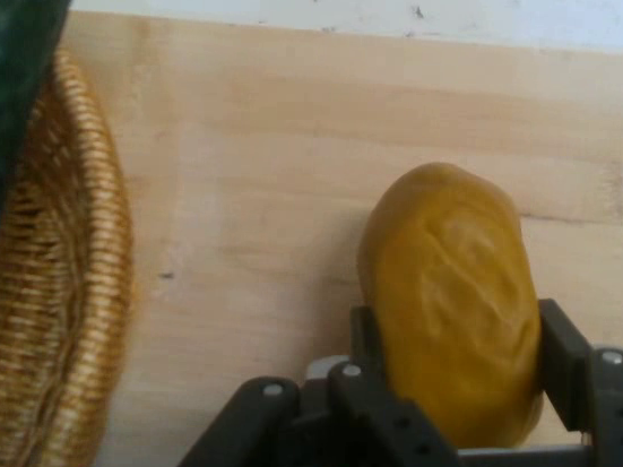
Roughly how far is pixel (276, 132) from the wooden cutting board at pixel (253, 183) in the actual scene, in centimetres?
Around 2.3 cm, point to point.
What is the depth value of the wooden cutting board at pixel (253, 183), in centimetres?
It's 25.7 cm away.
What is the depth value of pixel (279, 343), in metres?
0.237 m or so.
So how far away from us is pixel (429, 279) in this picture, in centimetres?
Somewhere near 16.1 cm.
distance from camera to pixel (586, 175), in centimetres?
It's about 25.0 cm away.
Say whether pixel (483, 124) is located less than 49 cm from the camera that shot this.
yes
